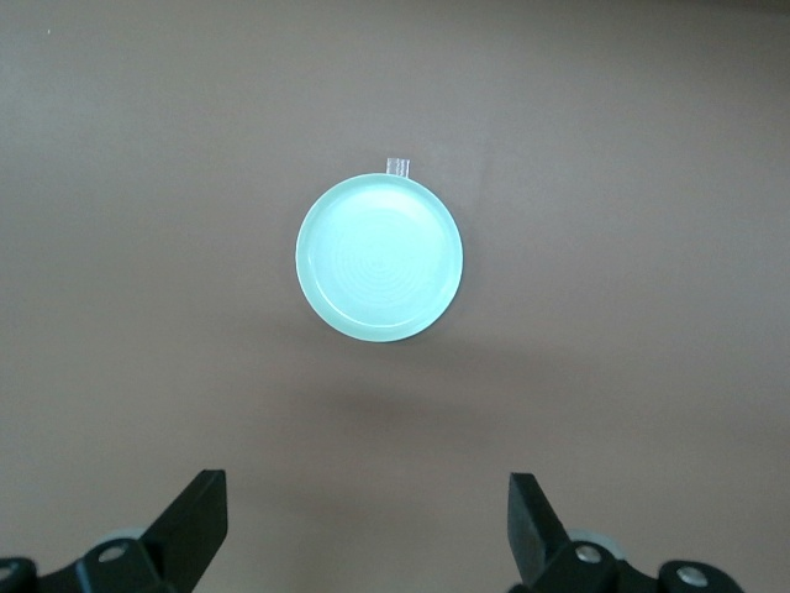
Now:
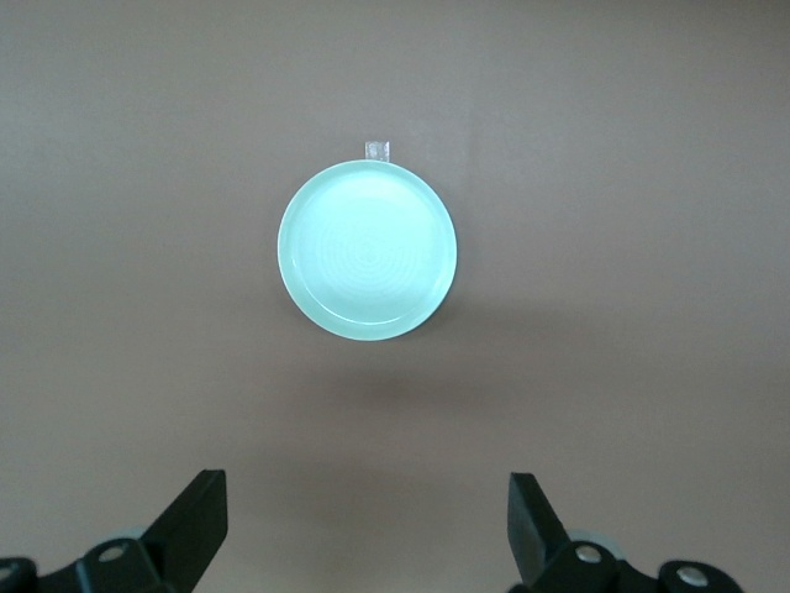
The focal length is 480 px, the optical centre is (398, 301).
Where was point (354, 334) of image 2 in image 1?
[360, 334]
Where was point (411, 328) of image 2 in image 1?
[413, 333]
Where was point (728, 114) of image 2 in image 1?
[718, 164]
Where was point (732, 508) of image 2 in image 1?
[701, 534]
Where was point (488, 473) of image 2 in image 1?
[473, 481]
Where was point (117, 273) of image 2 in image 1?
[141, 258]
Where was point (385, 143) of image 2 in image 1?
[406, 161]
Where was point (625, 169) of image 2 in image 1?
[622, 205]
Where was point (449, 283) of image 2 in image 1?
[452, 295]
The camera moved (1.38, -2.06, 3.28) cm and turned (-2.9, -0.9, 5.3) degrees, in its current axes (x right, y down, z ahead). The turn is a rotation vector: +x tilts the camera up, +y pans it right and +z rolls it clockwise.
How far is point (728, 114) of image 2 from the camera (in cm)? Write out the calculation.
Same point in image 1: (718, 164)
Lens distortion: small
Without the rotation = (718, 164) rotated by (2.9, 0.9, -5.3) degrees = (719, 105)
Disparity in x = 719 - 728 = -9 px, too small to triangulate
Depth by eye: about 45.7 cm
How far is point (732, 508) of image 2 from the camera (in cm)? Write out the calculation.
Same point in image 1: (701, 534)
Lens distortion: small
Without the rotation = (701, 534) rotated by (2.9, 0.9, -5.3) degrees = (724, 478)
Disparity in y = 478 - 508 = -30 px
Pixels from centre = 478 - 301 = 177 px
Depth = (focal length * move down - pixels from centre * move ahead) / disparity = (480 * (-2.06) - 177 * 3.28) / (-30) = (-988.8 - 580.56) / (-30) = -1569.36 / (-30) = 52.3 cm
